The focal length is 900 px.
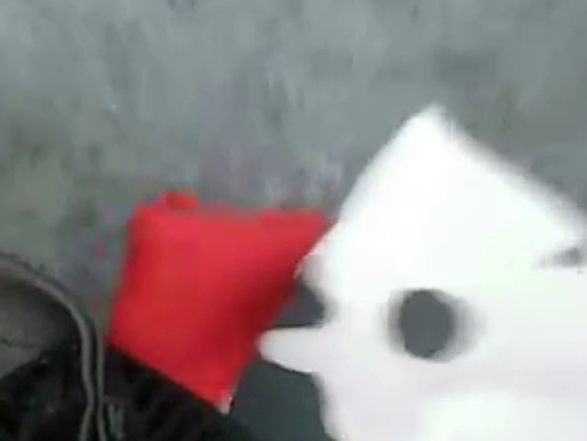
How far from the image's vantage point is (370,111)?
0.163 metres

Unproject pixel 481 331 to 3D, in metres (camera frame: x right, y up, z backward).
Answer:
(0.026, -0.016, -0.133)

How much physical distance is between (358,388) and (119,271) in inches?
1.83

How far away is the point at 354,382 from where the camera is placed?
13.1 cm

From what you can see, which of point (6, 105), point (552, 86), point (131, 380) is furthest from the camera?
point (552, 86)

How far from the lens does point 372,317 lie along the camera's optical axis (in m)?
0.131

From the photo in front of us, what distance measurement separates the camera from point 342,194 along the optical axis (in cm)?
16.3

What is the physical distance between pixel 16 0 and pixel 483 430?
0.326ft

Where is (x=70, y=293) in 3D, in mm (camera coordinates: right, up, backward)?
(-34, -11, -136)

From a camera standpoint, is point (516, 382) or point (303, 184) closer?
point (516, 382)

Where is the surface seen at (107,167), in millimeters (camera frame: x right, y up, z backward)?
(-31, 9, -151)

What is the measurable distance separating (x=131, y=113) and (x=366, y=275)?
1.97 inches

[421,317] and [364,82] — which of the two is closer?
[421,317]

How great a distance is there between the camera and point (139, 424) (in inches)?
4.45

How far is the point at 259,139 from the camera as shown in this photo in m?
0.158

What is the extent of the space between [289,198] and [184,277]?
0.100 feet

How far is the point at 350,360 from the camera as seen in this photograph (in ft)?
0.431

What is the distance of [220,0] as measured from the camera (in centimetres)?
15.5

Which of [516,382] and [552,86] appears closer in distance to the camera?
[516,382]

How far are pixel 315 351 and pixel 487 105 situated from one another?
6.3cm

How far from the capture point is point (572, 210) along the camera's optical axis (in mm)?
177

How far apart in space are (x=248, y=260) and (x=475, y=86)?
0.186 ft

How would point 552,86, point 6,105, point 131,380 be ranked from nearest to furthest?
1. point 131,380
2. point 6,105
3. point 552,86
